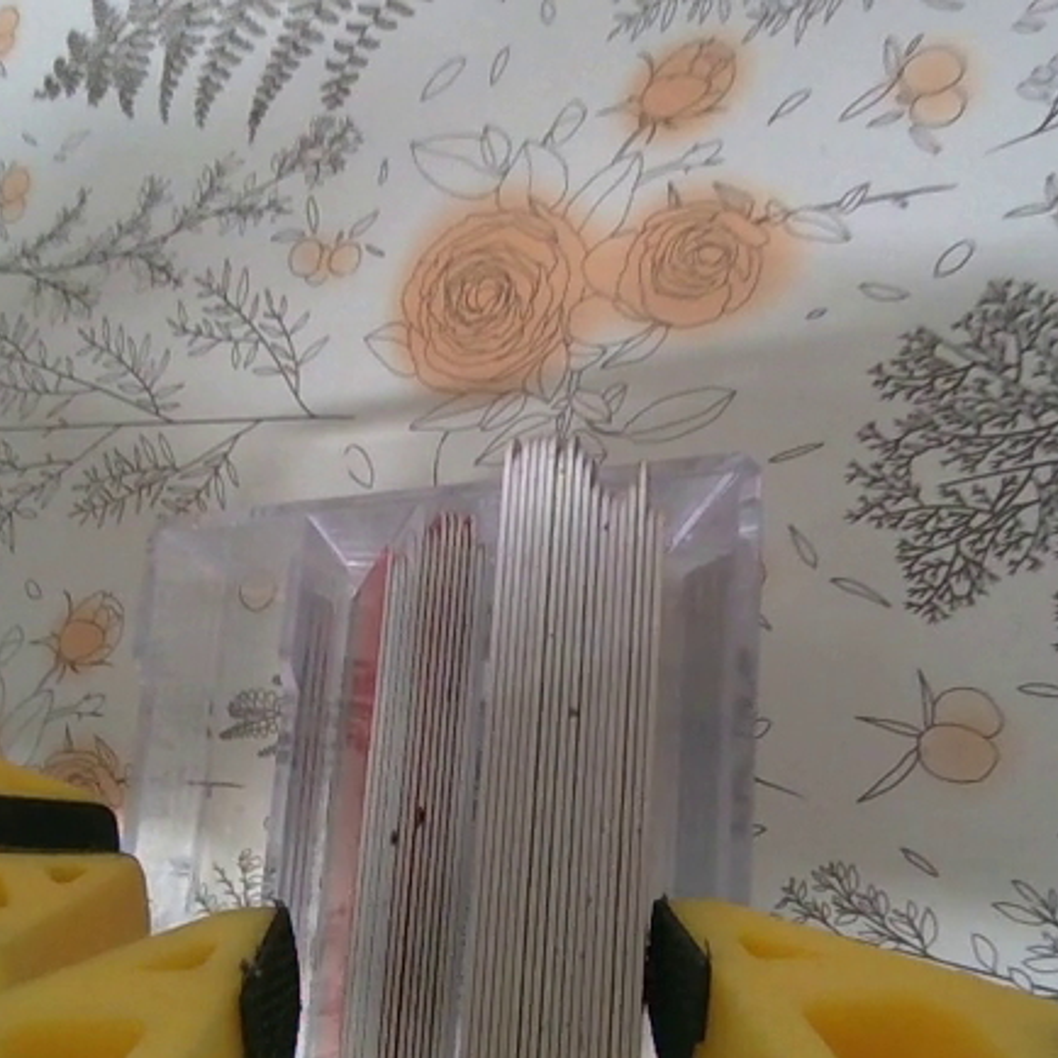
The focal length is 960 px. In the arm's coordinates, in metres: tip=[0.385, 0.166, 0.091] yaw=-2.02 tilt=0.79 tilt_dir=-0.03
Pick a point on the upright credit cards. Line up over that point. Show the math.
Upright credit cards: at (518, 734)
Spot straight below the gripper: (515, 936)
Offset right in the image ≈ 0.001 m
Offset up in the image ≈ 0.021 m
Image right, in the arm's axes = (cos(yaw), sin(yaw)) = (cos(-2.02), sin(-2.02)) = (-0.434, -0.901)
Image up, in the arm's axes = (-sin(yaw), cos(yaw)) = (0.901, -0.434)
Move = offset right × image right + offset up × image up = 0.001 × (-0.434, -0.901) + 0.021 × (0.901, -0.434) = (0.018, -0.010) m
Goal = tip + move = (0.385, 0.166) + (0.018, -0.010) = (0.403, 0.156) m
Length of the move = √(0.018² + (-0.010)²) = 0.021 m
Already lined up (within 0.02 m)? 0.021 ≥ 0.02, so no
